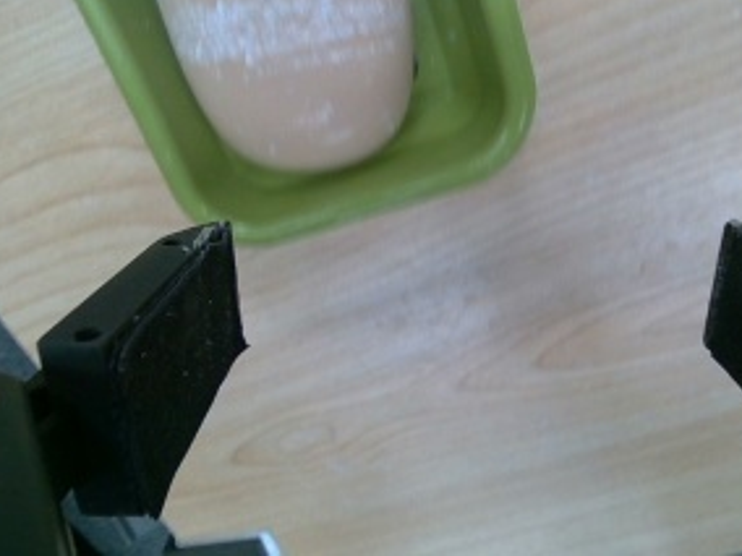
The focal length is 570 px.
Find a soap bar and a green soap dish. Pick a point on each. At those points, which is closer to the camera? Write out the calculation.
Soap bar: at (283, 1), depth: about 12.4 cm
Green soap dish: at (458, 137), depth: about 14.8 cm
Depths: 12.4 < 14.8
Closer: soap bar
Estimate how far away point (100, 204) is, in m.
0.184
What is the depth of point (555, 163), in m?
0.173
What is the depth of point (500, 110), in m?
0.135
